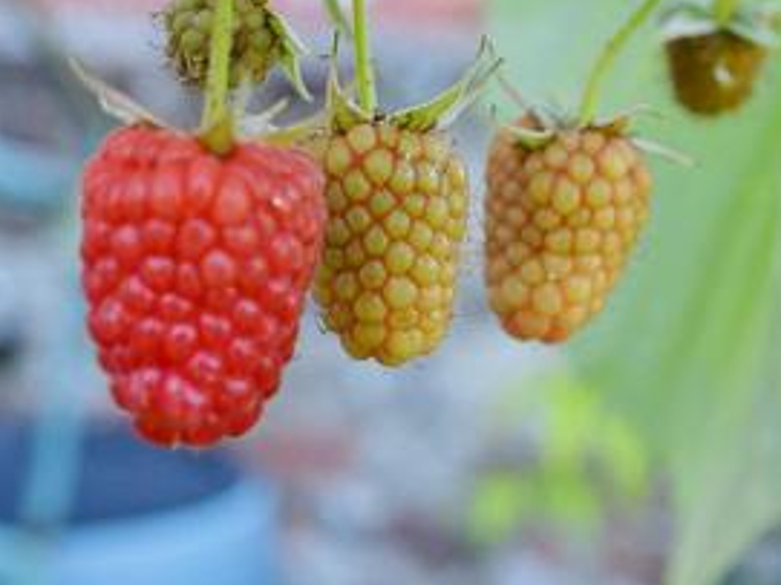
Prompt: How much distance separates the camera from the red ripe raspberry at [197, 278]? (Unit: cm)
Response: about 19.0 cm

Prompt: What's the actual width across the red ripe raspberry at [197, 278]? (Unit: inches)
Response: about 0.9 in

